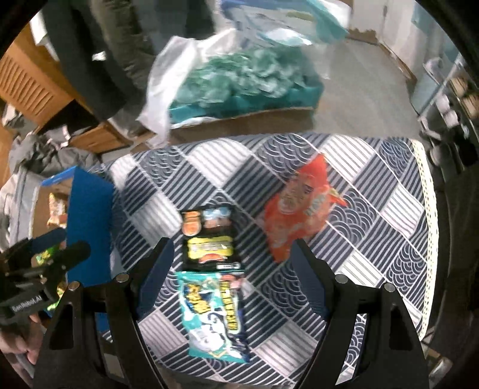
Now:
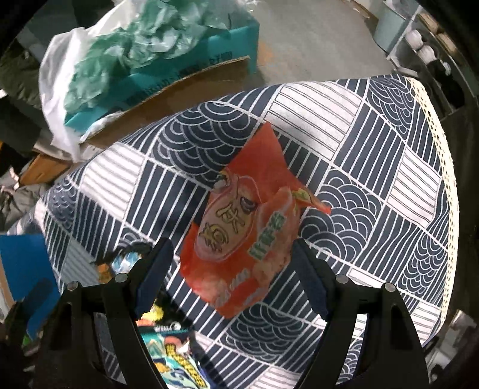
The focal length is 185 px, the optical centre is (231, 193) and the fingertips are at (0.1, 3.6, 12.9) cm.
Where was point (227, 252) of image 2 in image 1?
[293, 211]
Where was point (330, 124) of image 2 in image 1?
[353, 162]
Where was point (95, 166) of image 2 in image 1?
[208, 147]
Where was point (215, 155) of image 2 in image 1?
[291, 163]
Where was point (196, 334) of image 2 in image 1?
[244, 279]
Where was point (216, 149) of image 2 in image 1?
[292, 161]
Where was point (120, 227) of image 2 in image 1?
[214, 191]
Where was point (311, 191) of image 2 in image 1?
[338, 193]
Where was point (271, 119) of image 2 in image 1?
[324, 152]
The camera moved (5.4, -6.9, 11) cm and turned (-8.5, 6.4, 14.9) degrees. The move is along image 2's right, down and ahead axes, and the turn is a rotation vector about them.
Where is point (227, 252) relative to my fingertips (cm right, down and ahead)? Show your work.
Match in image 1: (293, 211)
Lens distortion: small
Without the rotation = (293, 211) rotated by (8.5, -6.4, -14.9) degrees = (270, 170)
Parallax in y = 170 - 252 = -82 px
Pixels from centre = 170 - 193 = -23 px
Depth = (focal length * move down - pixels from centre * move ahead) / parallax = (185 * (-6.9) - (-23) * 11) / (-82) = (-1276.5 - (-253)) / (-82) = -1023.5 / (-82) = 12.5 cm
Right of the camera: about -0.3 cm
Down from the camera: about 4.2 cm
Offset = (right, down, depth) - fingertips = (-0.3, 4.2, 12.5) - (0.1, 3.6, 12.9) = (-0.4, 0.6, -0.4) cm
Is that point where the fingertips would close? yes
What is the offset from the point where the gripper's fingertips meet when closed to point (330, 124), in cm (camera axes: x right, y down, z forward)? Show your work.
Match in image 1: (353, 162)
Lens distortion: too large to triangulate
Estimated depth: about 13.7 cm
Right of the camera: about 8.6 cm
Down from the camera: about -6.1 cm
Offset = (right, down, depth) - fingertips = (8.6, -6.1, 13.7) - (0.1, 3.6, 12.9) = (8.5, -9.7, 0.8) cm
Is that point where the fingertips would close? no
